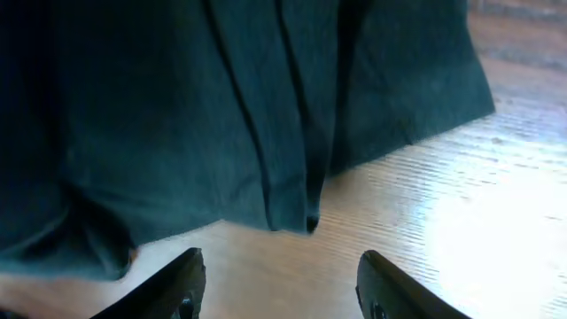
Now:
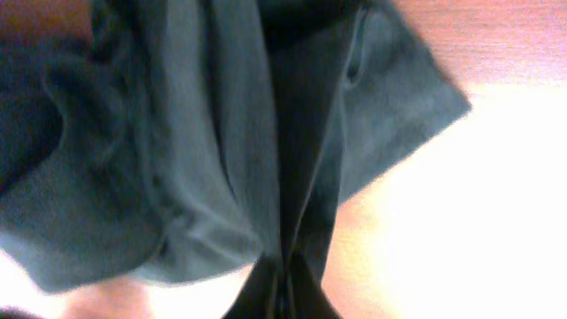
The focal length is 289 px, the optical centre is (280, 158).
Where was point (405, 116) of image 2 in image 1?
moved
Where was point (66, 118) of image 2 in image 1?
out of view
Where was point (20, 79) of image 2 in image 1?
out of view
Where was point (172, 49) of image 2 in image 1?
out of view
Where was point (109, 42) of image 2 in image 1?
out of view
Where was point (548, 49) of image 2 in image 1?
out of view
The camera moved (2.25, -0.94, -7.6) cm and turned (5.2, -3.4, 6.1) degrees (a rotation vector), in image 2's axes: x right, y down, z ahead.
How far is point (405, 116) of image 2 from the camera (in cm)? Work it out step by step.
Match in image 1: it moved, so can't triangulate
Depth ≈ 14.1 cm
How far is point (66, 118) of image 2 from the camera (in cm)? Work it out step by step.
Match in image 1: out of view, so can't triangulate
Depth ≈ 17.7 cm
